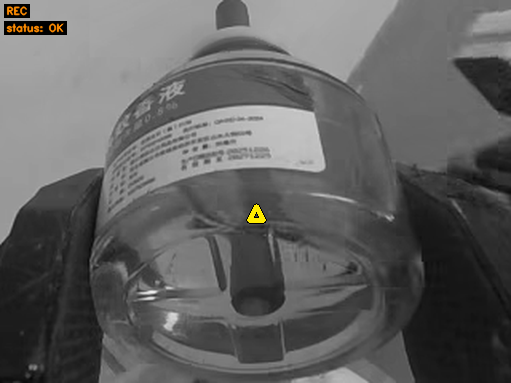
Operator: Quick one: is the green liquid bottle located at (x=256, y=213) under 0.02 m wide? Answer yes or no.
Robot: No.
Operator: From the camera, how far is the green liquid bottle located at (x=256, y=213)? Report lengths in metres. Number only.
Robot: 0.072
